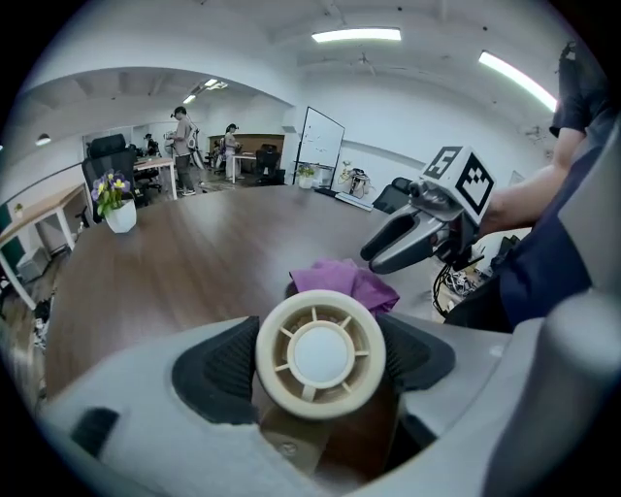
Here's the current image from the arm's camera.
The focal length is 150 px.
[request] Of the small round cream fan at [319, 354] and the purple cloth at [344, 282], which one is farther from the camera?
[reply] I'd go with the purple cloth.
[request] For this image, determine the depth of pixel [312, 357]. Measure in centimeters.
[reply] Around 6 centimeters.
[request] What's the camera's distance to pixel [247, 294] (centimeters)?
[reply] Depth: 20 centimeters.
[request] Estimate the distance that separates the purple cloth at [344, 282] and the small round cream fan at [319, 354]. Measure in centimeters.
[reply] 15 centimeters or so.
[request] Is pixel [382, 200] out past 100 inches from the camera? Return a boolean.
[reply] false
